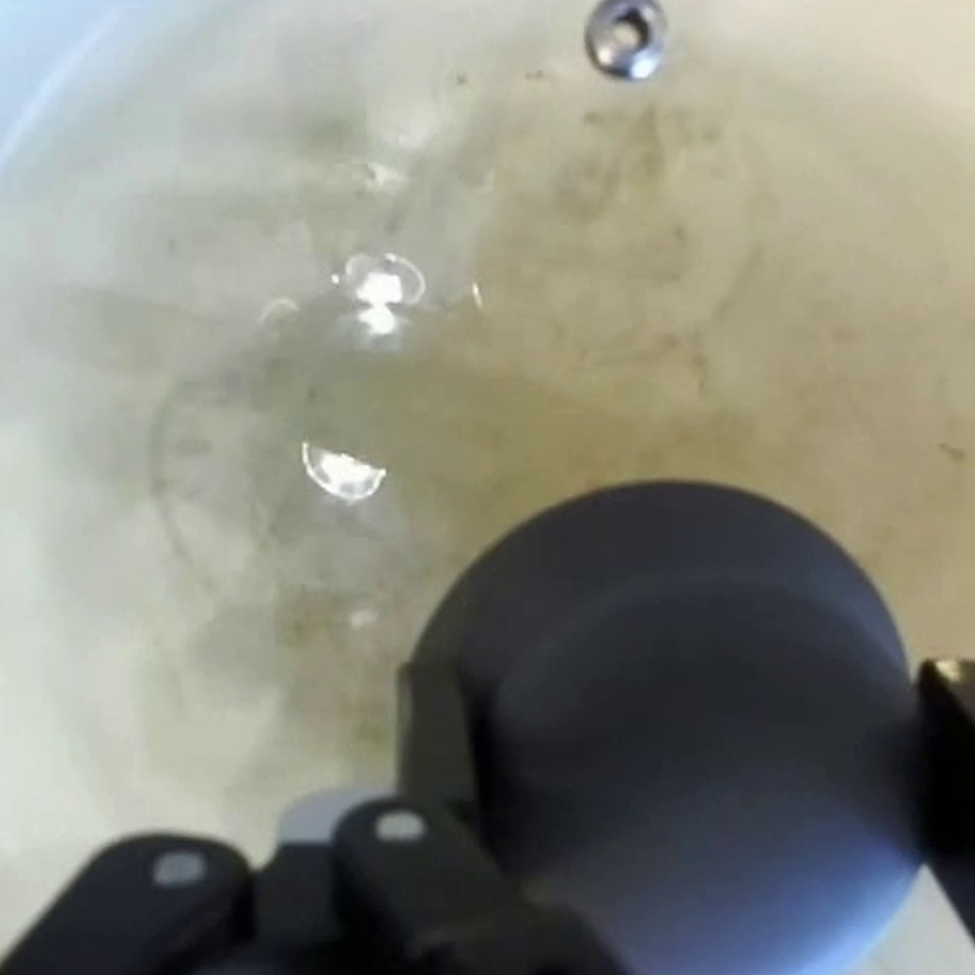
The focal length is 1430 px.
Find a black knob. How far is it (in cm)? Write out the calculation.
Position in the image: (684, 771)
Edges: (485, 555), (900, 901)
Span in pixels = sqrt((900 - 485)^2 + (901 - 555)^2) = 540 px
Real span ≈ 6.1 cm
Distance = focal length * real span / span in pixels = 1430 * 6.1 / 540 = 16.2 cm
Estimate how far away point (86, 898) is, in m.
0.11
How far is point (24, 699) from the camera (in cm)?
26.3
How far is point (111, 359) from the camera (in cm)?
25.1
